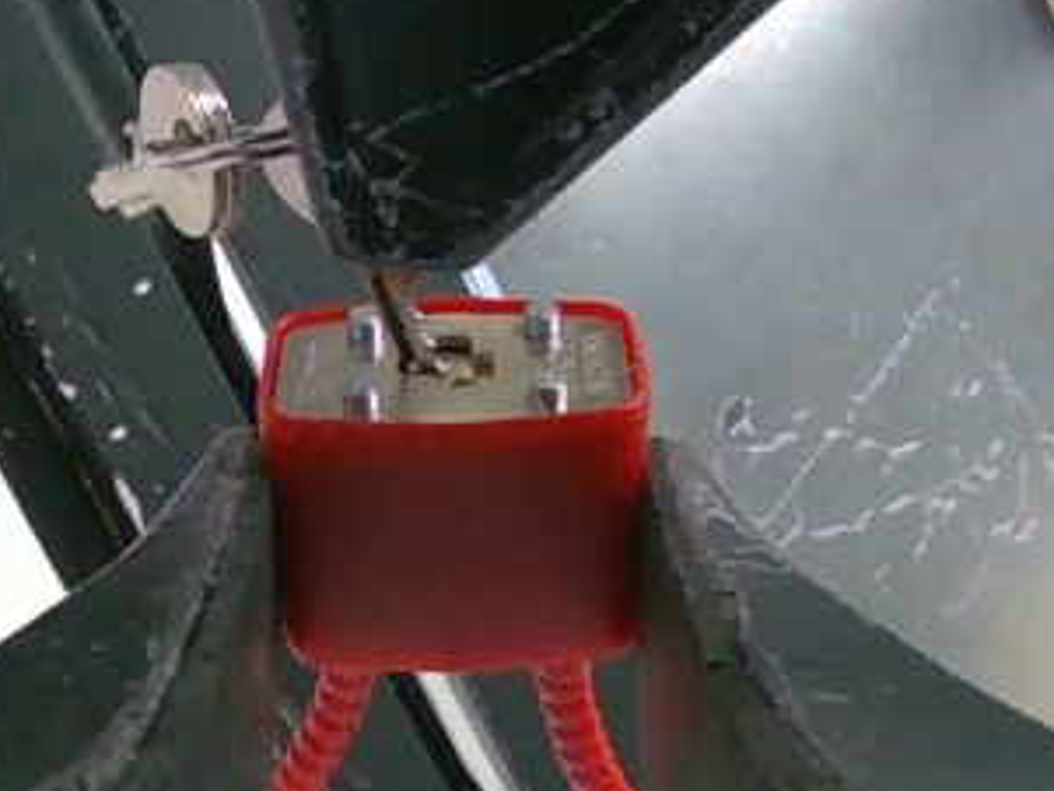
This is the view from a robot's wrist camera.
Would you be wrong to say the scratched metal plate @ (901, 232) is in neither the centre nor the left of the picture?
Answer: no
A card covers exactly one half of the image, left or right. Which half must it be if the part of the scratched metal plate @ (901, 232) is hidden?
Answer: right
